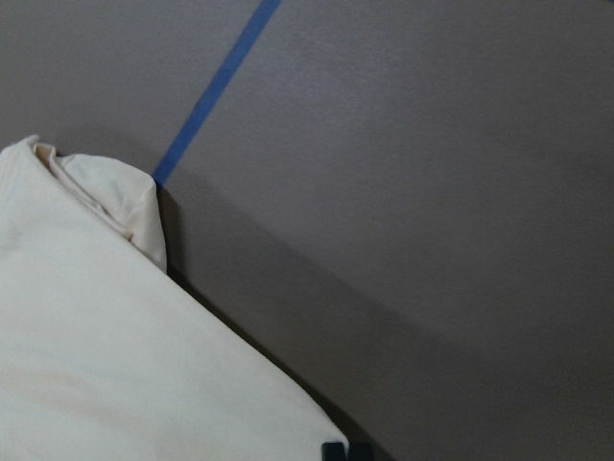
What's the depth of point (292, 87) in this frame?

Roughly 0.219 m.

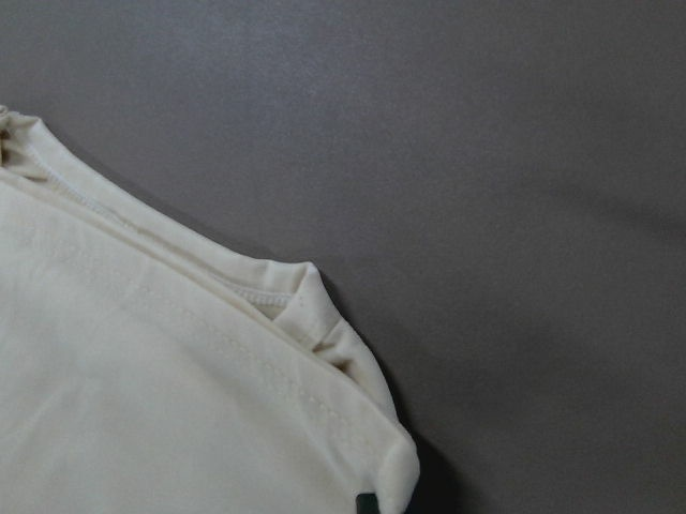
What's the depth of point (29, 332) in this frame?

Roughly 0.205 m.

